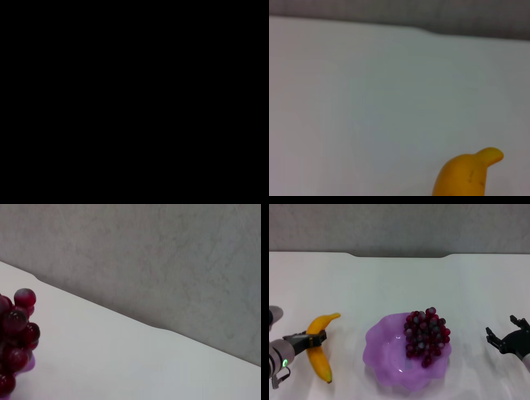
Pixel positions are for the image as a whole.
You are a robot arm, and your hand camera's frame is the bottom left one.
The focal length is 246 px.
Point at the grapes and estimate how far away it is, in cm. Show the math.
Location: (16, 326)
Edge pixels: (11, 310), (18, 332)
Apparent size = √((18 - 11)² + (332 - 310)²) = 23 px
Physical size ≈ 1.9 cm
Depth = focal length · physical size / apparent size = 246 · 1.9 / 23 = 20.3 cm
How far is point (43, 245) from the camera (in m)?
0.657
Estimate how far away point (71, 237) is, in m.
0.619
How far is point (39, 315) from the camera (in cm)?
46.4
